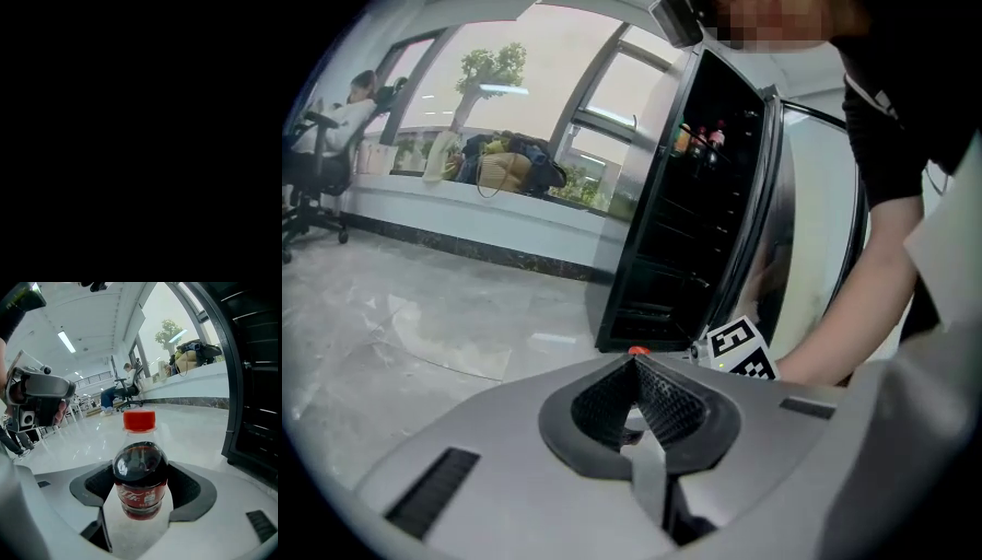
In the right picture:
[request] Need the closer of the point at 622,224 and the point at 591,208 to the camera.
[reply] point at 622,224
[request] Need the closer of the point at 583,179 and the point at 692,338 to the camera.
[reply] point at 692,338
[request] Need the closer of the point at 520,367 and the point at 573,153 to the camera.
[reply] point at 520,367
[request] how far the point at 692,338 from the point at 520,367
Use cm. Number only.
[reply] 54.8
